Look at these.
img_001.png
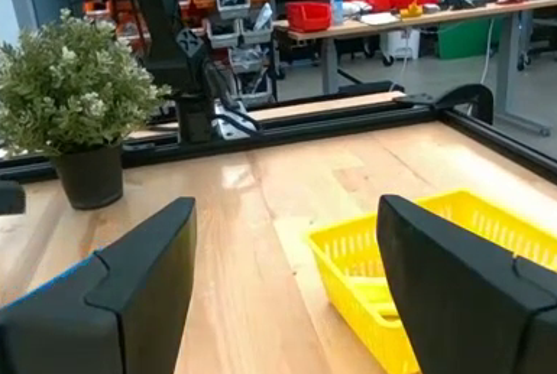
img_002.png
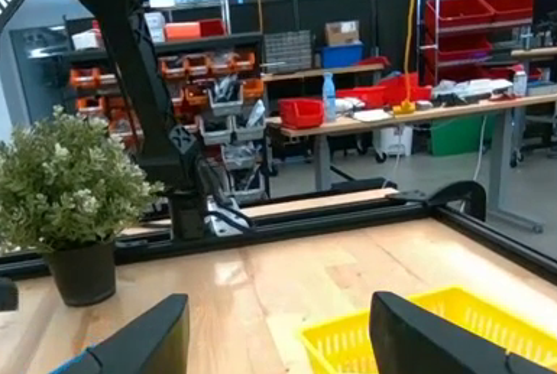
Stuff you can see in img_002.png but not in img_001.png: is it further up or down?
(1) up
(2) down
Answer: (1)
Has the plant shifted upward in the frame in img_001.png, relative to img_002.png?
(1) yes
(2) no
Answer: (1)
